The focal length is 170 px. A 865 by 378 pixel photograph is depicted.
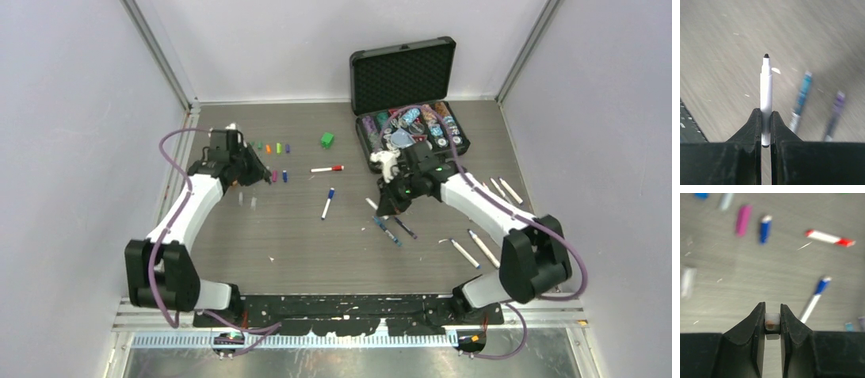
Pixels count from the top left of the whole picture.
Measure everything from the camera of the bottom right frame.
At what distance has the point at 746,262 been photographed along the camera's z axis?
26.5 cm

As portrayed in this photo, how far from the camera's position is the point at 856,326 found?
0.452 m

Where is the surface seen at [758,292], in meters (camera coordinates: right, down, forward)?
(-0.024, 0.012, 0.289)

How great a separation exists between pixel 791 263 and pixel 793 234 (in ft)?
0.165

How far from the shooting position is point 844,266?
36.8cm

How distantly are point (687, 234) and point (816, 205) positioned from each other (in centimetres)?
21.8

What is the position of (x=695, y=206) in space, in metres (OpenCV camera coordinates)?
(-0.099, -0.102, 0.215)

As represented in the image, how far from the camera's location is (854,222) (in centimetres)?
34.8

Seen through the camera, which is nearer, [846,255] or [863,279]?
[846,255]

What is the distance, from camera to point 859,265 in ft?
1.282

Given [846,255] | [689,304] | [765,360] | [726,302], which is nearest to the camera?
[689,304]

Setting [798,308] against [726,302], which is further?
[798,308]

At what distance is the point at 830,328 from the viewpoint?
404 mm

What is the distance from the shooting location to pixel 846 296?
0.399m

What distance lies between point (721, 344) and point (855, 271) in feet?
1.355

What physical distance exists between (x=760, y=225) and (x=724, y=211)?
0.181ft

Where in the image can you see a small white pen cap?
(772, 321)

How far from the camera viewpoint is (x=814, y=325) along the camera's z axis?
14.74 inches
